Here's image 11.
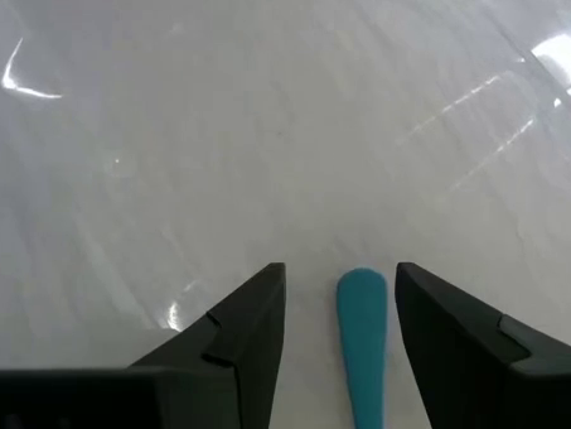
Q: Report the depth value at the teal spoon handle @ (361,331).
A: 13.7 centimetres
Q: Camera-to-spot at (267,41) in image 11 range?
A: 16.3 centimetres
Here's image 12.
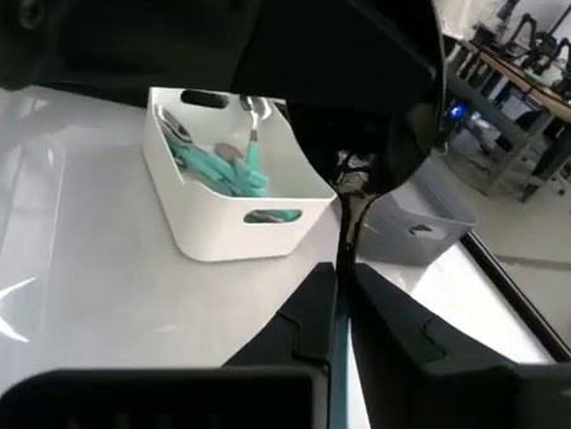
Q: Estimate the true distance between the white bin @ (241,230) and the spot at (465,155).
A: 390.9 centimetres
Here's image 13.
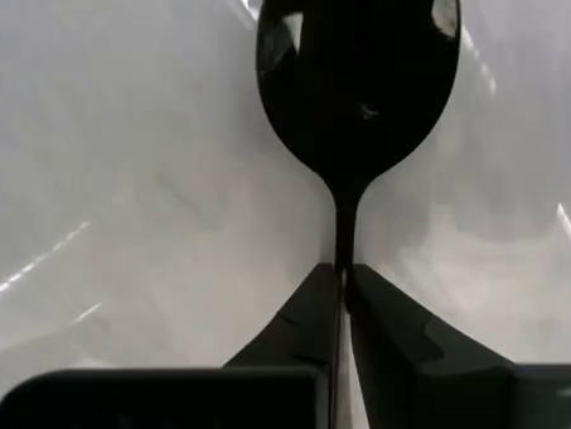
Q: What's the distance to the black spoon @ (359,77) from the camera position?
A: 8.5 centimetres
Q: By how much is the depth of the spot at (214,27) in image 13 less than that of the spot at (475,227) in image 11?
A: 7.1 centimetres
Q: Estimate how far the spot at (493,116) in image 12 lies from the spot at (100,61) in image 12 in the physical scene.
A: 374.8 centimetres
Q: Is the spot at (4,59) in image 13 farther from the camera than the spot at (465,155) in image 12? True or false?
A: False
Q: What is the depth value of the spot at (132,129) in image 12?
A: 47.9 centimetres
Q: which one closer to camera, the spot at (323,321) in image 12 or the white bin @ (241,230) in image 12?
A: The spot at (323,321) in image 12
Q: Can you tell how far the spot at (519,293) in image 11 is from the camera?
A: 14.5 centimetres
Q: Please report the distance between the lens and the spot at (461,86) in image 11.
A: 16.3 centimetres
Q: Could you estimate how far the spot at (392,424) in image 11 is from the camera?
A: 13.3 centimetres
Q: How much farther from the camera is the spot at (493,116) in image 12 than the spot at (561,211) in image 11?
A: 314.0 centimetres
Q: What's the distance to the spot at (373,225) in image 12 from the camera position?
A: 44.0 centimetres
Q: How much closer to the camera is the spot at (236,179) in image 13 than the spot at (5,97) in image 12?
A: 34.4 centimetres
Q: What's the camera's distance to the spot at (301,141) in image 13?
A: 9.0 centimetres
